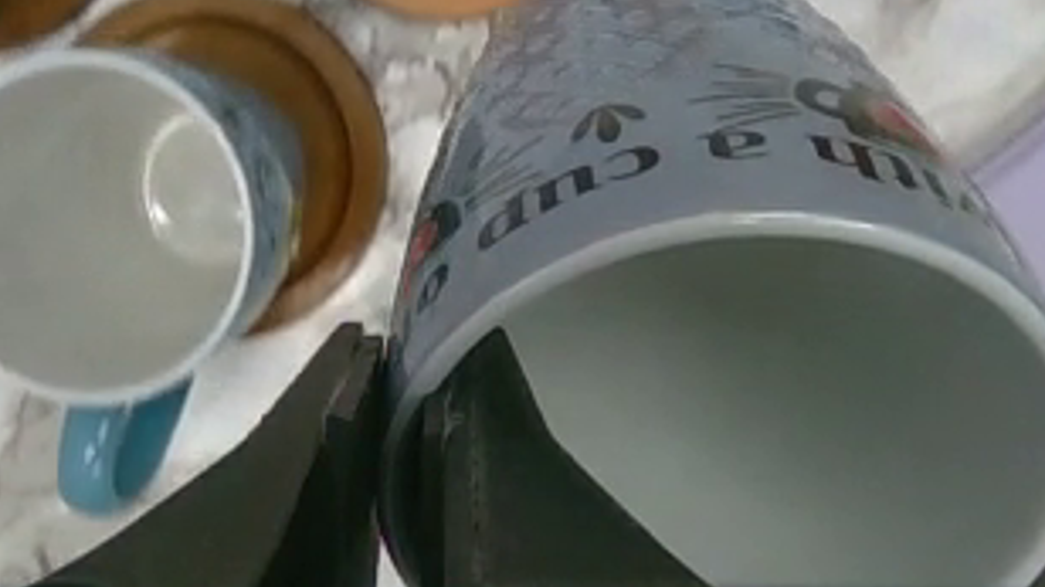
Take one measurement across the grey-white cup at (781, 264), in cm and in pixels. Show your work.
Real size: about 6.0 cm
Edge pixels: (409, 257), (1026, 269)
Size in pixels = sqrt((1026 - 409)^2 + (269 - 257)^2) = 617 px
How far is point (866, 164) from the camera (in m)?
0.12
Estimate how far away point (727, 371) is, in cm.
18.0
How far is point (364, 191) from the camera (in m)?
0.40
